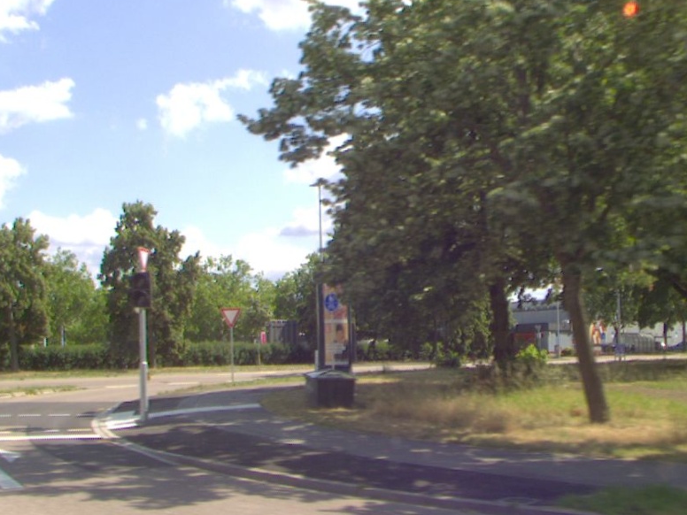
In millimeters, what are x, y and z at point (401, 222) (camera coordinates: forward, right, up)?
(15146, 1006, 564)

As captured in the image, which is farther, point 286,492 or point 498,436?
point 498,436

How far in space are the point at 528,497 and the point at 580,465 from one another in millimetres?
2214

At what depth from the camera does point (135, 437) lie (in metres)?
15.9

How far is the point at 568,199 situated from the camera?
42.5 ft

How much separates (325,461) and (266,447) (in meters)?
1.79

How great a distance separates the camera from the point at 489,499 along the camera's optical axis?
891 cm

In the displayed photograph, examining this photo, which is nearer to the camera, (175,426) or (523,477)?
(523,477)

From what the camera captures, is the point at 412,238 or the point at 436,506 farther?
the point at 412,238

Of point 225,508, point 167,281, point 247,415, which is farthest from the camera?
point 167,281

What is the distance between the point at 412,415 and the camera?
16.1 meters

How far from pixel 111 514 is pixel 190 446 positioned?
5502 millimetres

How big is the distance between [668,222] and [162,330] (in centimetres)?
5553

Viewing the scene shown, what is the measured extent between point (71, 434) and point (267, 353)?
61.9 meters

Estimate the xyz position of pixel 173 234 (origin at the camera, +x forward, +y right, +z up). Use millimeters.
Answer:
(63679, -12188, 1500)

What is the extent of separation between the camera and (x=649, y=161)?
466 inches

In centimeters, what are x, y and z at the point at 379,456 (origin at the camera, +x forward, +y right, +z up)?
(1197, 50, -267)

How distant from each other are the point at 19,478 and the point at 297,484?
3.60 meters

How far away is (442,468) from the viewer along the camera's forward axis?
429 inches

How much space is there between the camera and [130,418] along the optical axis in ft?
65.4

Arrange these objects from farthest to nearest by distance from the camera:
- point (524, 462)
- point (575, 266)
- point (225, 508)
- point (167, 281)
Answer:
point (167, 281)
point (575, 266)
point (524, 462)
point (225, 508)

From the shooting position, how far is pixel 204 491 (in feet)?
32.6

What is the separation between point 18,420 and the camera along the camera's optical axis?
19.7 m
